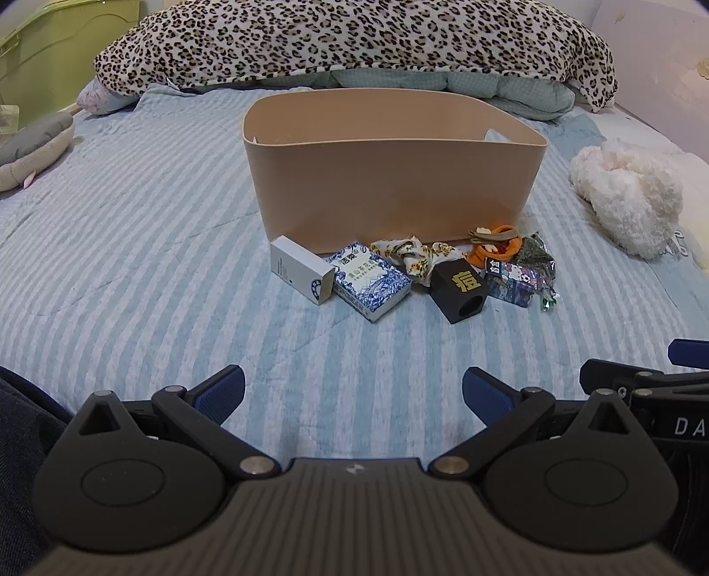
Who is nearer to the camera, the spot at pixel (267, 153) or the spot at pixel (517, 540)?
=> The spot at pixel (517, 540) is in front.
Who is nearer to the camera, the spot at pixel (369, 111) or the spot at pixel (298, 238)?
=> The spot at pixel (298, 238) is in front.
Who is nearer to the camera, the spot at pixel (289, 445) or the spot at pixel (290, 8)?
=> The spot at pixel (289, 445) is in front.
distance from camera to the spot at pixel (335, 118)?
=> Estimated at 39.2 centimeters.
Length of the straight line joining the spot at pixel (289, 445) and the spot at pixel (335, 118)?
=> ~37.9 centimeters
How far apart, point to point, are the spot at pixel (267, 153) and the spot at pixel (517, 540)?
=> Looks like 25.2 centimeters.
Calculate the distance from the spot at pixel (369, 111) to the spot at pixel (298, 238).
=> Estimated: 22.7 centimeters.
